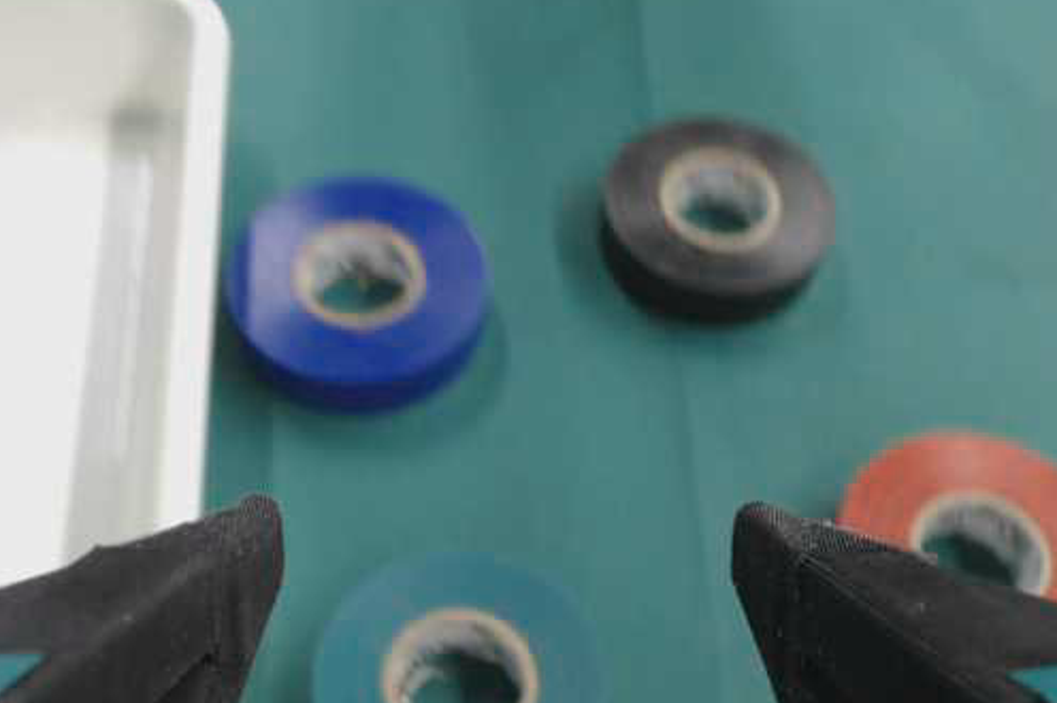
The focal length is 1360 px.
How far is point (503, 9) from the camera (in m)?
0.473
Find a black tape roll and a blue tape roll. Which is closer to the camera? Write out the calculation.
Black tape roll: pixel (719, 211), depth ≈ 43.0 cm
Blue tape roll: pixel (335, 356), depth ≈ 37.3 cm
Compare the depths: 37.3 < 43.0
Answer: blue tape roll
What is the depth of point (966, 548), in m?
0.372
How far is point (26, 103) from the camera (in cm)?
43.4
